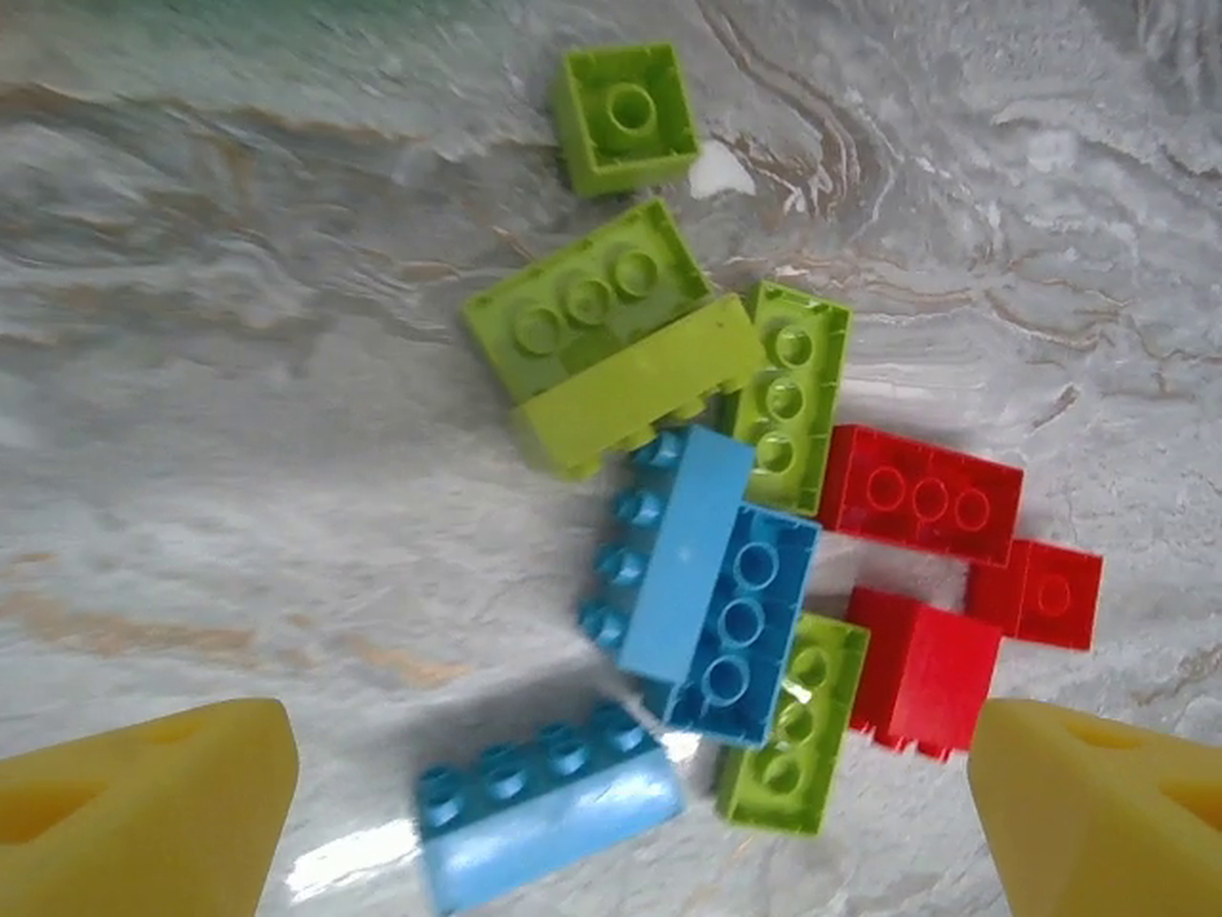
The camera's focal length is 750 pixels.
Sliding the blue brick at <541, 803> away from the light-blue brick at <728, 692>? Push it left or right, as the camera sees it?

left

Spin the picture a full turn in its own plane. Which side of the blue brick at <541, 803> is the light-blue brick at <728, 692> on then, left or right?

right

